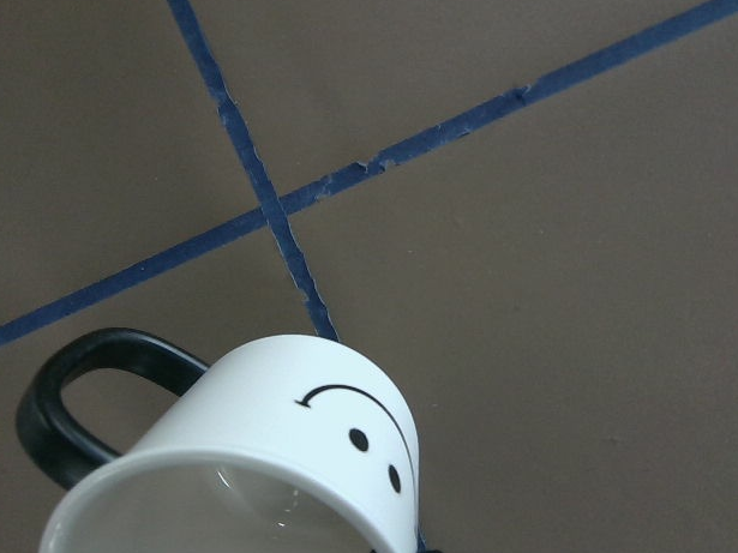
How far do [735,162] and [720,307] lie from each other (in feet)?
0.217

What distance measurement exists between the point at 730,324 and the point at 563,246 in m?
0.083

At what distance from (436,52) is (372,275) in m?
0.110

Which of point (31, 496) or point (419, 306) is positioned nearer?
point (419, 306)

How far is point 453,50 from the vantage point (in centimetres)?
26.3

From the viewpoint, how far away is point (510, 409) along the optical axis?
0.269m

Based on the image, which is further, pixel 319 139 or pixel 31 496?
pixel 31 496

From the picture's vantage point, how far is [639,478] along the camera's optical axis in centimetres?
26.4

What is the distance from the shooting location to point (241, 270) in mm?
281

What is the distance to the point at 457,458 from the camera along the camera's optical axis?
27.3 cm

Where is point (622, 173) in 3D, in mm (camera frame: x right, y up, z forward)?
(117, 48, 257)

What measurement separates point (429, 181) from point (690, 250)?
0.124m

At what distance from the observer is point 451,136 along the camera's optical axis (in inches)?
10.44

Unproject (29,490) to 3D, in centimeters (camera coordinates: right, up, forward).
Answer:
(-18.5, -11.7, 30.1)

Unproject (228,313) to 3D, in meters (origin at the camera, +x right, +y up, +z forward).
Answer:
(-0.071, -0.019, 0.283)

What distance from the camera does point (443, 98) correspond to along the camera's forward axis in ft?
0.868

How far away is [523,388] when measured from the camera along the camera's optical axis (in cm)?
26.8

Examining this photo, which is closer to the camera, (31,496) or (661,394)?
(661,394)

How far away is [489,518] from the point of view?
10.76 inches

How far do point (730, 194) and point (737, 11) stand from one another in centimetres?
8.2

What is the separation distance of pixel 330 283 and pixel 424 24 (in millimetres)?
131
